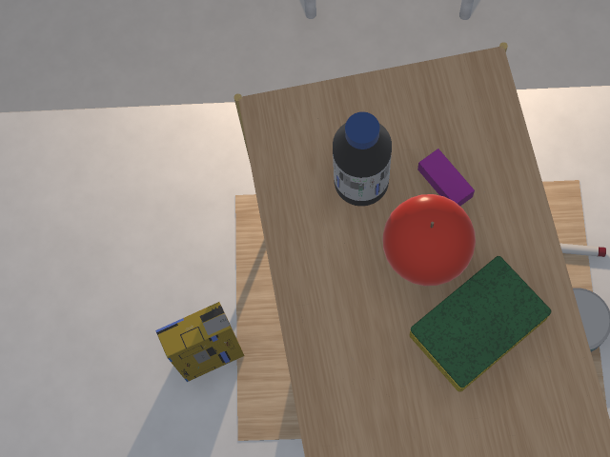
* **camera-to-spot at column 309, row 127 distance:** 1.061 m.
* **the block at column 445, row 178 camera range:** 1.016 m.
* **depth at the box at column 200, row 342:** 1.272 m.
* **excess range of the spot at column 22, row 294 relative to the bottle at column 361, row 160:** 0.534 m.
